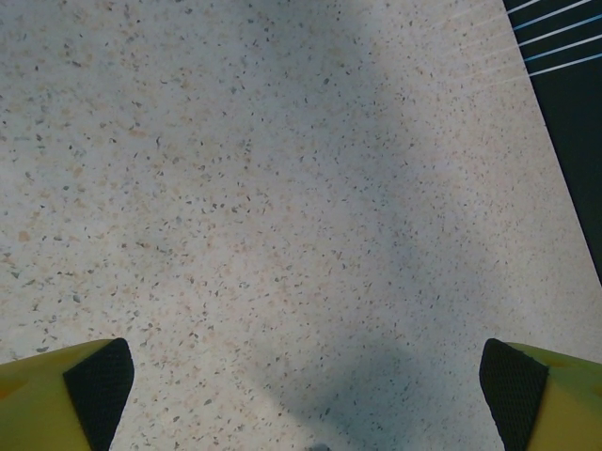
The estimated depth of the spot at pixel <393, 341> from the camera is 30.0 cm.
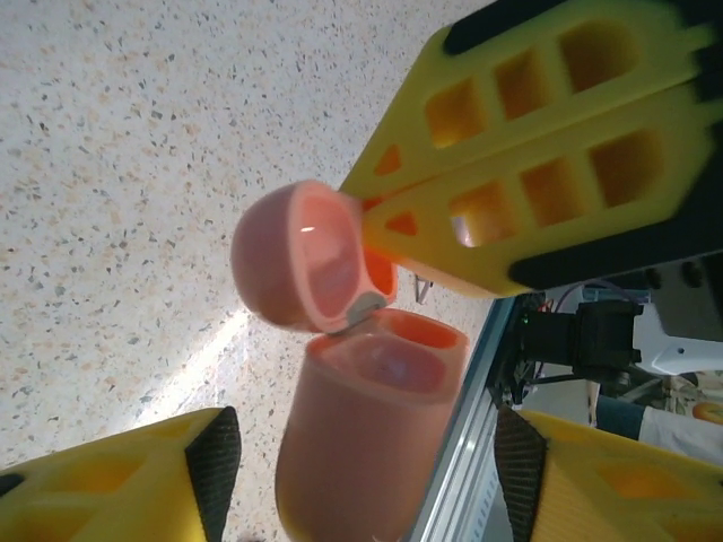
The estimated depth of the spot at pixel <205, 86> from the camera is 20.9 cm.
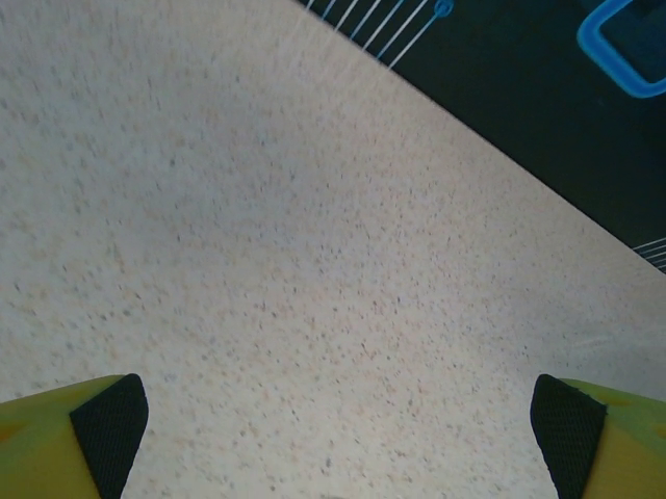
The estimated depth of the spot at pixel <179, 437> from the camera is 23.1 cm.
